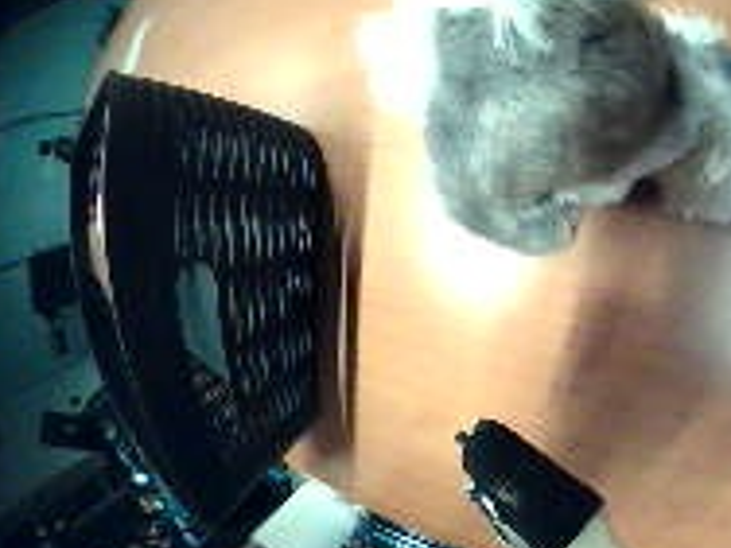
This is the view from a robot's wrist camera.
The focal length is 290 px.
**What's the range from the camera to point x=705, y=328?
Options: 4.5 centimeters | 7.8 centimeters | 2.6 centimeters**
7.8 centimeters

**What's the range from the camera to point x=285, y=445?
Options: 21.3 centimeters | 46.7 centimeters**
21.3 centimeters

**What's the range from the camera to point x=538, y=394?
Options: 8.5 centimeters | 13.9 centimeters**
13.9 centimeters

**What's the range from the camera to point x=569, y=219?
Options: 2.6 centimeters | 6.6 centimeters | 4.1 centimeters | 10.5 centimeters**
10.5 centimeters

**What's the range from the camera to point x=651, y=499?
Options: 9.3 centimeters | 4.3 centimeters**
9.3 centimeters

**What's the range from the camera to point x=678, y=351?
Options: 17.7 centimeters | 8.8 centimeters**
8.8 centimeters

